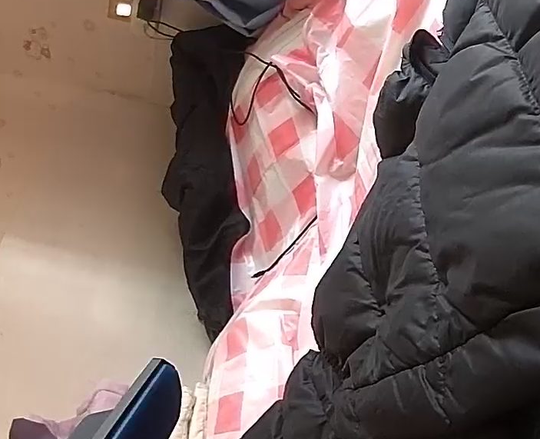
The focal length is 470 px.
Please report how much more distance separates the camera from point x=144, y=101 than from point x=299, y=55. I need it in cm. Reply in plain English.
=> The depth of point x=144, y=101 exceeds that of point x=299, y=55 by 62.8 centimeters.
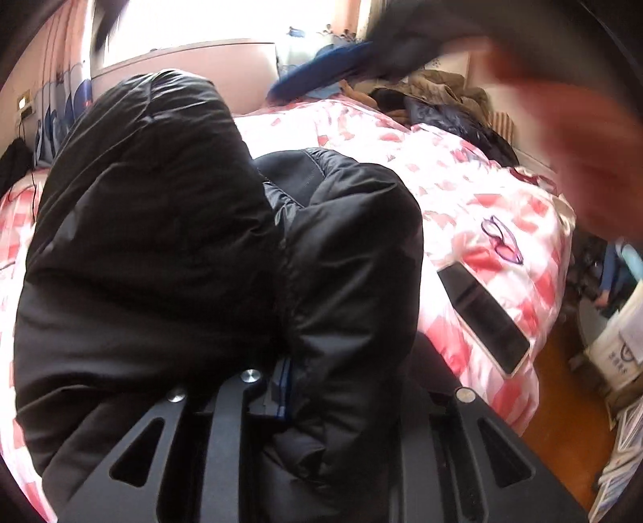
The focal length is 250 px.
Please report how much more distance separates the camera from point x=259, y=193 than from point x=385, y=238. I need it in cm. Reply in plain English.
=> The depth of point x=259, y=193 exceeds that of point x=385, y=238 by 2.0 centimeters.
